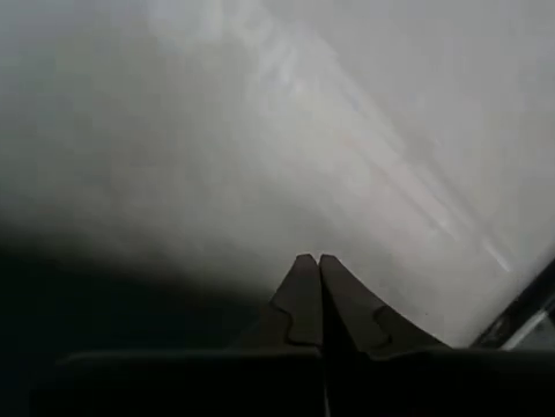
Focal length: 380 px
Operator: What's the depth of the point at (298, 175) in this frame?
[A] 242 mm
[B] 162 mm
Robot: B
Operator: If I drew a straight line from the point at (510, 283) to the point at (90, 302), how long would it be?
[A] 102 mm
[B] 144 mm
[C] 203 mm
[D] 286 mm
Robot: D
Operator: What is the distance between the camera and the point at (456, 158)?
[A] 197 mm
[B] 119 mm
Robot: A
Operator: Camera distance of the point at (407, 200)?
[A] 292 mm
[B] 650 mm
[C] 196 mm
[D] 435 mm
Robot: C
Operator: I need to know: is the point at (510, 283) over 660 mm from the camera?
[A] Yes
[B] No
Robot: B
